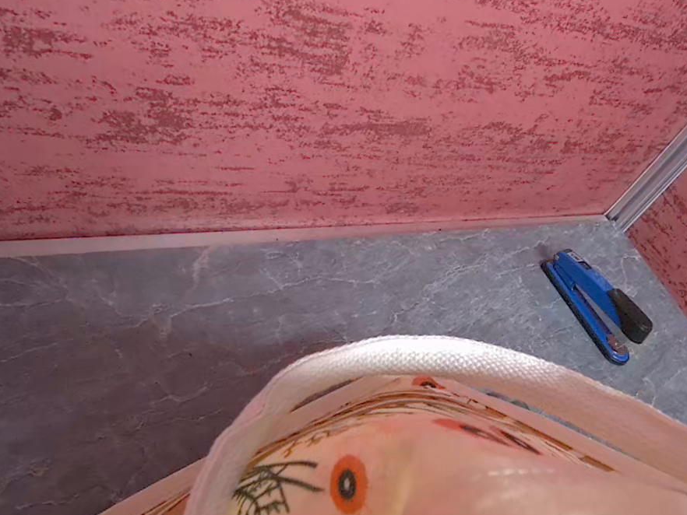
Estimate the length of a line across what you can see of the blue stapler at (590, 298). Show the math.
True span ≈ 13.8 cm
Edge pixels: (552, 258), (631, 341)
Span in the image = sqrt((631 - 552)^2 + (341 - 258)^2) = 115 px
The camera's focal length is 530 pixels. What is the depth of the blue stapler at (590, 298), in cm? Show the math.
Depth = focal length * true span / span in the image = 530 * 13.8 / 115 = 63.6 cm
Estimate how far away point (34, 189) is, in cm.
43.1
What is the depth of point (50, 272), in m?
0.435
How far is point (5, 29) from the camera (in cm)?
33.3
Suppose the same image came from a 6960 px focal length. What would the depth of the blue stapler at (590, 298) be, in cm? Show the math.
Depth = focal length * true span / span in the image = 6960 * 13.8 / 115 = 835.2 cm
